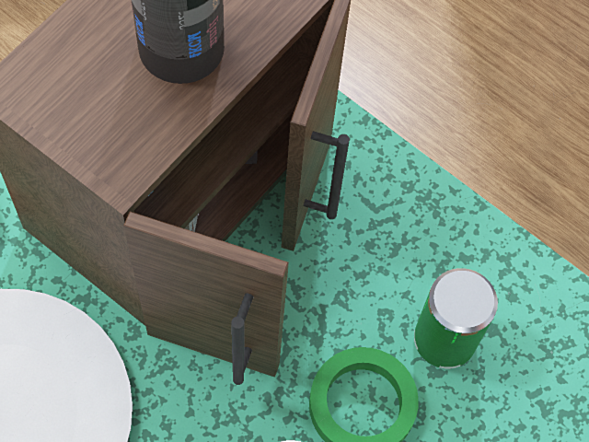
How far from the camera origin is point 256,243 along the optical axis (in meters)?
1.309

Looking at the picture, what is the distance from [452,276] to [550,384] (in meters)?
0.183

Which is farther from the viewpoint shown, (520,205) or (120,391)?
(520,205)

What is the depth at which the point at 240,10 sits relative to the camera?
1.095 metres

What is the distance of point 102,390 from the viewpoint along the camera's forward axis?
1.224 meters

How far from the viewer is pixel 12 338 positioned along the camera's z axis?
1.249 metres

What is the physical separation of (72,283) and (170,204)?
0.186 metres

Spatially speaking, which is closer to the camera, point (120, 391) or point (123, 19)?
point (123, 19)

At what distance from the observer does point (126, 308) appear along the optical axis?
1261 mm

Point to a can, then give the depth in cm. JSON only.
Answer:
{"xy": [455, 318], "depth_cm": 115.3}

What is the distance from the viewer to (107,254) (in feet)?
3.756

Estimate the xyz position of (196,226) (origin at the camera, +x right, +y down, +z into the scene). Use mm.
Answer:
(-105, 5, 1301)

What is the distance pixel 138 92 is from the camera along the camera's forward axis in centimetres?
105.6

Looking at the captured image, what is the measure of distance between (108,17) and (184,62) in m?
0.104

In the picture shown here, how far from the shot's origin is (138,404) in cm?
123.2

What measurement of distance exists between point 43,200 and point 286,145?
1.006 feet

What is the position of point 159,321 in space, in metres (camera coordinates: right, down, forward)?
(-0.134, 0.100, 1.205)

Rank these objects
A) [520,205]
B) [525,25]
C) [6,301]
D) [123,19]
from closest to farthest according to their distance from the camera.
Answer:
1. [123,19]
2. [6,301]
3. [520,205]
4. [525,25]
